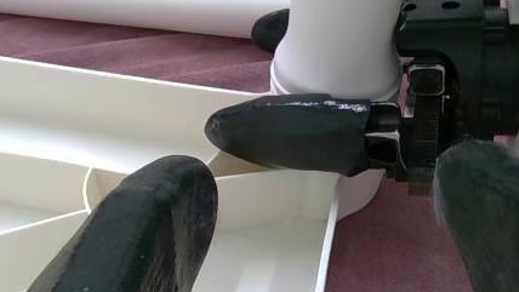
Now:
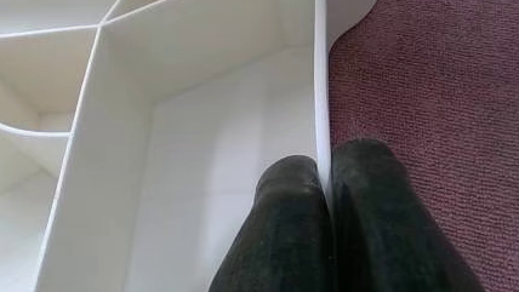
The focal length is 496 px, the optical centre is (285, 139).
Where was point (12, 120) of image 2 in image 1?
hidden
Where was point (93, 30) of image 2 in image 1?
hidden
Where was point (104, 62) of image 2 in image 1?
hidden
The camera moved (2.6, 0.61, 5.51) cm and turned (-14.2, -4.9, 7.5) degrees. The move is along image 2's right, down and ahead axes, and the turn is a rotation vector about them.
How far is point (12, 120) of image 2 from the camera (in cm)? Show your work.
Match in image 1: hidden, so can't triangulate
Depth ≈ 14.6 cm
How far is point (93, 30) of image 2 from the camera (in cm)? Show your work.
Match in image 1: hidden, so can't triangulate
Depth ≈ 13.6 cm
